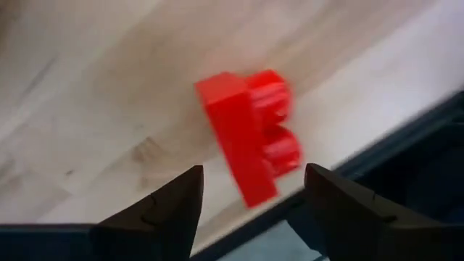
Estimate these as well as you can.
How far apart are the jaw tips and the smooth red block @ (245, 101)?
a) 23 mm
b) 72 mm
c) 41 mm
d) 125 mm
c
